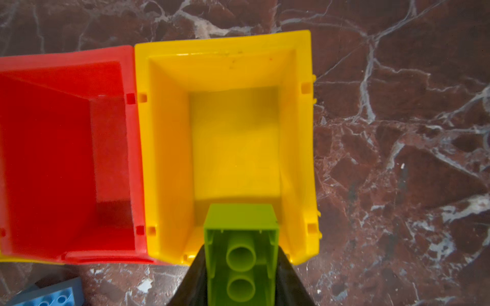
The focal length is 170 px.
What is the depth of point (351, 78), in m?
0.184
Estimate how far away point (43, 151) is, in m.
0.165
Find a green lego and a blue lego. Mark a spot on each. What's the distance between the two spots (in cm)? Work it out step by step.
Green lego: pixel (240, 226), depth ≈ 7.2 cm
Blue lego: pixel (63, 293), depth ≈ 20.0 cm
Offset across the image ≈ 23.8 cm
Depth offset = 20.0 − 7.2 = 12.8 cm
Total distance = √(offset across the image² + depth offset²) = √(23.8² + 12.8²) = 27.0 cm
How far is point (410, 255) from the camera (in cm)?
18.9
